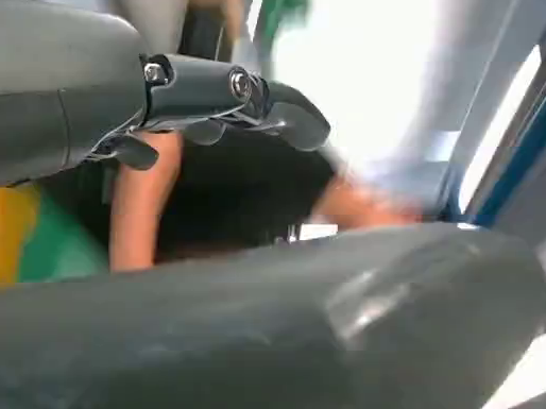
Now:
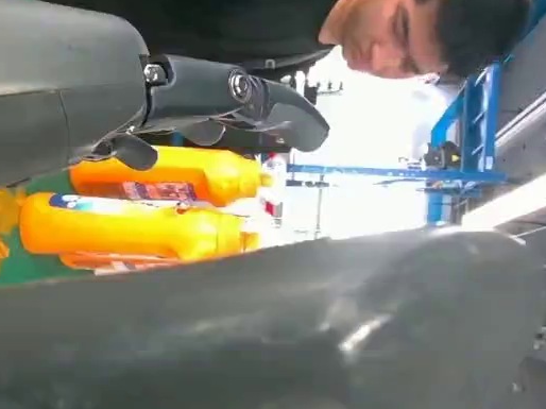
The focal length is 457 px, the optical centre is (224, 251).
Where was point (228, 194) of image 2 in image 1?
hidden
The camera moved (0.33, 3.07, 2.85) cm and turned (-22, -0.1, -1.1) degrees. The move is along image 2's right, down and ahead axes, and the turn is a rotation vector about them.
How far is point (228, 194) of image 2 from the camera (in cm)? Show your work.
Same point in image 1: hidden, so can't triangulate
Estimated depth ~ 66.1 cm
